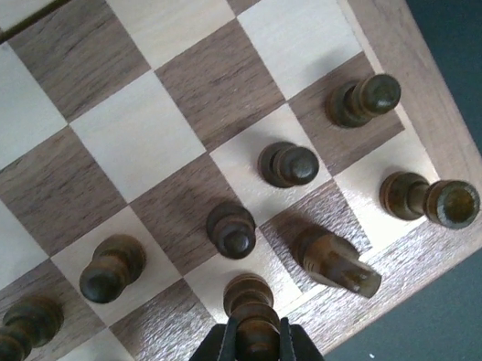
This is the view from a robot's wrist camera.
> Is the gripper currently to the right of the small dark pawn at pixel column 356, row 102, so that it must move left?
No.
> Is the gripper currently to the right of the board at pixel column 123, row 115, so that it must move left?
Yes.
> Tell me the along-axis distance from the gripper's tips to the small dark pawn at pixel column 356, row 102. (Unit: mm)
Approx. 32 millimeters.
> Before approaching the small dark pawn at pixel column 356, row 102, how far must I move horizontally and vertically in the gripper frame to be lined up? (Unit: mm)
It's 27 millimeters to the right and 57 millimeters up.
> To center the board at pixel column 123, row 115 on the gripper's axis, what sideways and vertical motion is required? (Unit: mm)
The sideways and vertical offset from the gripper's axis to the board at pixel column 123, row 115 is 42 millimeters to the left and 52 millimeters up.
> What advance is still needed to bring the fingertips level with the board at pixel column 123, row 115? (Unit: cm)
The board at pixel column 123, row 115 is 4.1 centimeters ahead.
